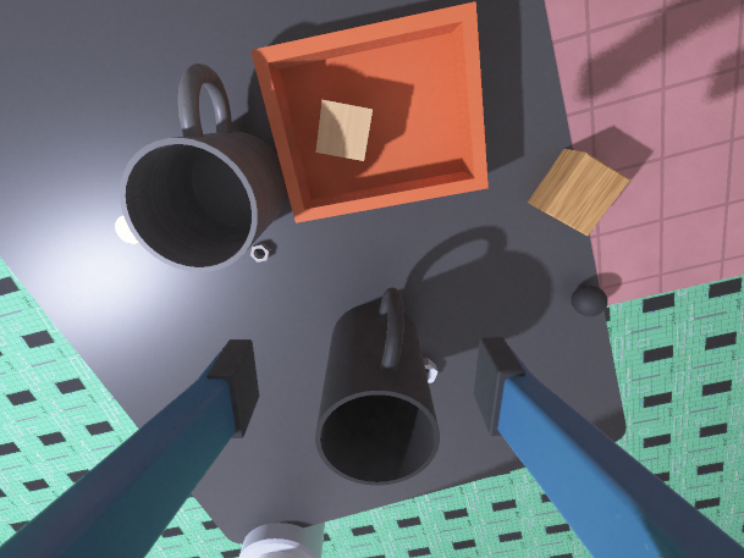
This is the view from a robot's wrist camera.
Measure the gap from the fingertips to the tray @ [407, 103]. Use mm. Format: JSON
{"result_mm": 202}
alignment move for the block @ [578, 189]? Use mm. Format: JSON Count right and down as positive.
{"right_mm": 139, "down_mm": -30}
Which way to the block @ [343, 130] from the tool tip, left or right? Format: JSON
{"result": "left"}
